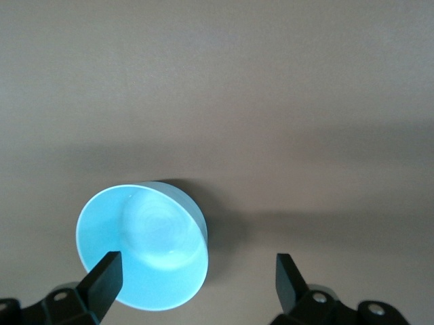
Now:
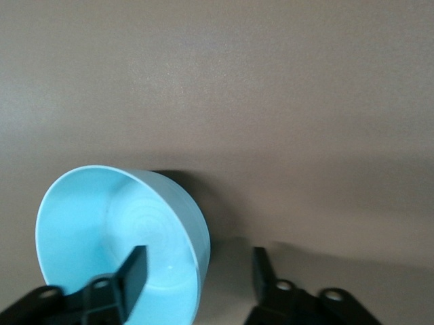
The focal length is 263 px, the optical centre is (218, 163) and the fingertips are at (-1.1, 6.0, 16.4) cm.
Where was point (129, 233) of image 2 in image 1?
[142, 228]
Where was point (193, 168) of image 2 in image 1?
[190, 177]
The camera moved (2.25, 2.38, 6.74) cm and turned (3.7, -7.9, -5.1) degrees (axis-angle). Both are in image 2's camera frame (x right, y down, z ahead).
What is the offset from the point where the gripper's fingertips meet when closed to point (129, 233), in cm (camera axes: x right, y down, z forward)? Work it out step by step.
Match in image 1: (142, 228)
Lens distortion: small
Without the rotation = (142, 228) rotated by (-3.7, 7.9, 5.1) degrees = (173, 239)
Shift in x = 173 − 129 = 44 px
Pixels from centre = 173 − 218 = -45 px
Depth = (focal length × move right − pixels from centre × move ahead) / shift = (263 × 2.25 − (-45) × 6.74) / 44 = (591.75 − (-303.3)) / 44 = 895.05 / 44 = 20.3 cm
Right of the camera = (x − centre x) × depth / focal length = (129 − 218) × 20.3 / 263 = -6.9 cm
Down from the camera = (y − centre y) × depth / focal length = (233 − 163) × 20.3 / 263 = 5.4 cm
Offset = (right, down, depth) − fingertips = (-6.9, 5.4, 20.3) − (-1.1, 6.0, 16.4) = (-5.8, -0.6, 3.9) cm
Would the fingertips close on that exact spot? no
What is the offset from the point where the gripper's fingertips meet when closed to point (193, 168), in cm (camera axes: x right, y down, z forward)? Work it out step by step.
Match in image 1: (190, 177)
Lens distortion: small
Without the rotation = (190, 177) rotated by (-3.7, 7.9, 5.1) degrees = (224, 193)
Shift in x = 224 − 193 = 31 px
Pixels from centre = 224 − 218 = 6 px
Depth = (focal length × move right − pixels from centre × move ahead) / shift = (263 × 2.25 − 6 × 6.74) / 31 = (591.75 − 40.44) / 31 = 551.31 / 31 = 17.8 cm
Right of the camera = (x − centre x) × depth / focal length = (193 − 218) × 17.8 / 263 = -1.7 cm
Down from the camera = (y − centre y) × depth / focal length = (168 − 163) × 17.8 / 263 = 0.3 cm
Offset = (right, down, depth) − fingertips = (-1.7, 0.3, 17.8) − (-1.1, 6.0, 16.4) = (-0.6, -5.7, 1.4) cm
Would the fingertips close on that exact spot? no
